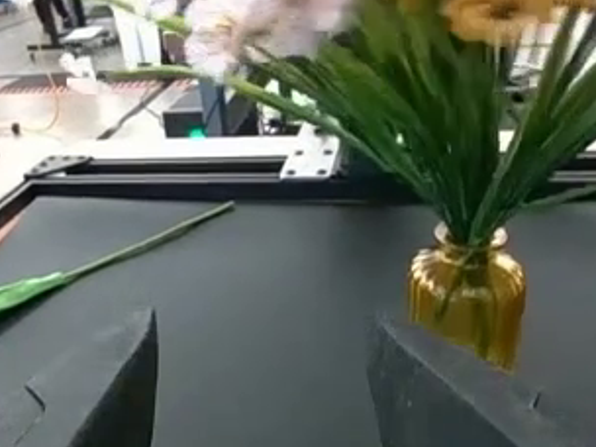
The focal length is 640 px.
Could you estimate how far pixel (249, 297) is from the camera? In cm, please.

~48.2 centimetres

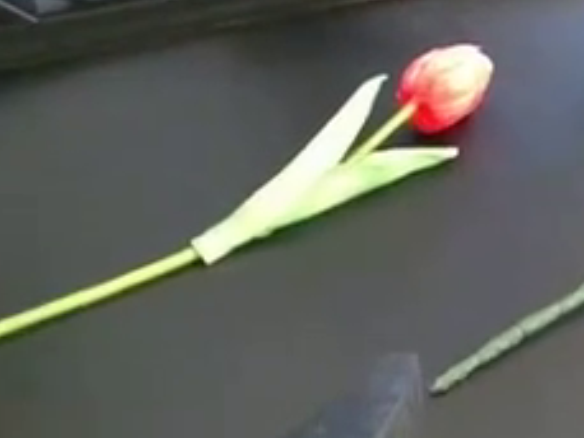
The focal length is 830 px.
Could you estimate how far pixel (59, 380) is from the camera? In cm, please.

~29.3 centimetres

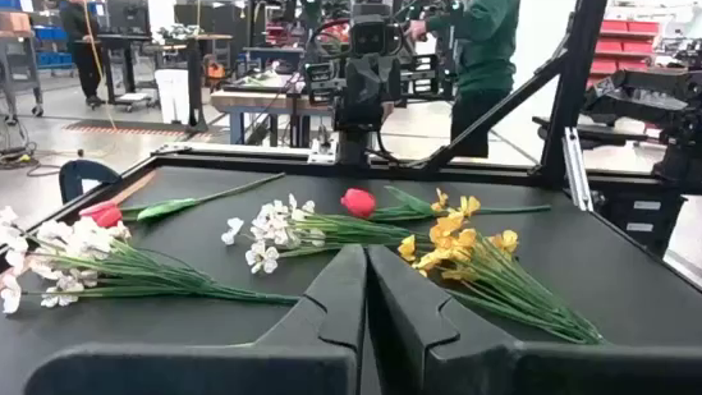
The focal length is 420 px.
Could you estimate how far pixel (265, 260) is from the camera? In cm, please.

~45.2 centimetres

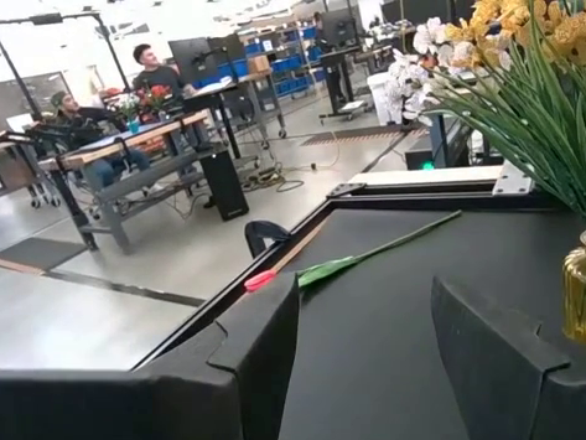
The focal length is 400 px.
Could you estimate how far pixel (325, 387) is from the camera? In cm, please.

~36.6 centimetres

